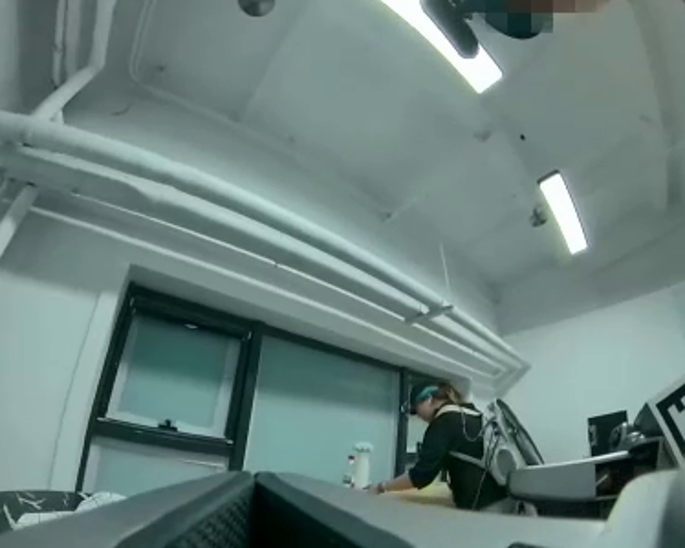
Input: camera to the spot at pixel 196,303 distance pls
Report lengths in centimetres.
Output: 158.7 centimetres
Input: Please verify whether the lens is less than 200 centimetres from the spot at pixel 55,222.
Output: yes
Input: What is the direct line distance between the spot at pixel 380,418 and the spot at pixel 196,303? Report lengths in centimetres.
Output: 190.0 centimetres
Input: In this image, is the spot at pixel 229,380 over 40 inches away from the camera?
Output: yes
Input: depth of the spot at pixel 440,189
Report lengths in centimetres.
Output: 278.8 centimetres
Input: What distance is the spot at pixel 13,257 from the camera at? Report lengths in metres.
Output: 0.737 metres
